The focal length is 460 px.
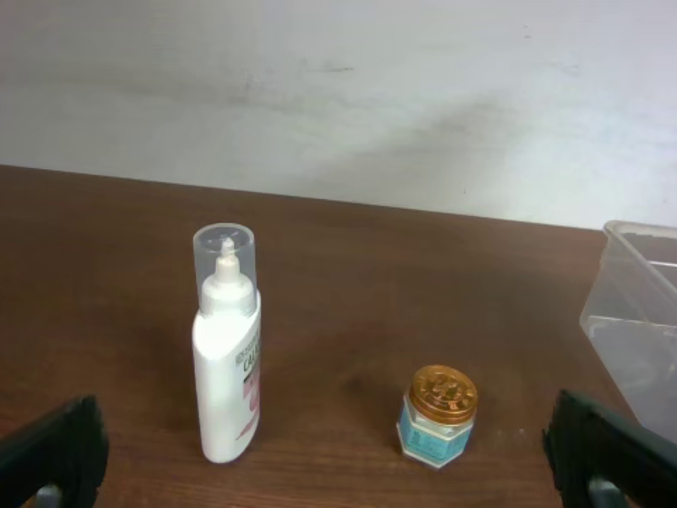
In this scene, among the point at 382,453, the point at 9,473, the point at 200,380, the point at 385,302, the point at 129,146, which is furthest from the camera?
the point at 129,146

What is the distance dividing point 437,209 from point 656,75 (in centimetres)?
29.6

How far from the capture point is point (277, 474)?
0.267m

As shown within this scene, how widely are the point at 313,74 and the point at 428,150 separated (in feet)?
0.569

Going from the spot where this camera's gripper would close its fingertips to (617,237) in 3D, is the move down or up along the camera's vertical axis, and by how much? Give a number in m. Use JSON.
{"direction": "up", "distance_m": 0.047}

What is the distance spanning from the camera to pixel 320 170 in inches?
24.35

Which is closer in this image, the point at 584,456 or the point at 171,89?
the point at 584,456

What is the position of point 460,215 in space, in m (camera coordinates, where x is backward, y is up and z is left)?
(-0.634, 0.053, -0.168)

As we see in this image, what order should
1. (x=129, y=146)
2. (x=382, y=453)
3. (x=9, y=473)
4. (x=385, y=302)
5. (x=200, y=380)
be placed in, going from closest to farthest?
(x=9, y=473) → (x=200, y=380) → (x=382, y=453) → (x=385, y=302) → (x=129, y=146)

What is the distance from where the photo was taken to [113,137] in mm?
612

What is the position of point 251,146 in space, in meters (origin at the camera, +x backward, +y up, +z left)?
(-0.608, 0.143, 0.116)

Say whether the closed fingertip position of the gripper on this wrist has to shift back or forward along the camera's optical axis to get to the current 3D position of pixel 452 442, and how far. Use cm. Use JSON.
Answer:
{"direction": "forward", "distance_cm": 17.3}

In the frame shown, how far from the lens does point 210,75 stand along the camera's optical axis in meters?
0.568

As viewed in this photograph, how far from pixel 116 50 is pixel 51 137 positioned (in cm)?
16.0

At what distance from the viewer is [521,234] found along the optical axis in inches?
23.50

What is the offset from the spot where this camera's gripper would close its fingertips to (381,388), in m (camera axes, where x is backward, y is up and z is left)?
(-0.241, -0.065, -0.034)

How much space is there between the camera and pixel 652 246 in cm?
39.2

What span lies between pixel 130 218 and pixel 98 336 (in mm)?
214

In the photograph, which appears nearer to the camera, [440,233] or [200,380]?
[200,380]

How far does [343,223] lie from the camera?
574 mm

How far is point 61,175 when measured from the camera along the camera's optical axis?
61.6cm

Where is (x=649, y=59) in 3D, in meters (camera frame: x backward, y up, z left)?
(-0.530, 0.225, -0.360)

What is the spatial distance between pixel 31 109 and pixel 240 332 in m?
0.569

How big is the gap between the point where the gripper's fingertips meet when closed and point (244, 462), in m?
0.205

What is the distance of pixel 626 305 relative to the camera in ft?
1.176

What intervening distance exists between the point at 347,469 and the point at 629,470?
0.751 ft

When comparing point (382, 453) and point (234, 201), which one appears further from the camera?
point (234, 201)
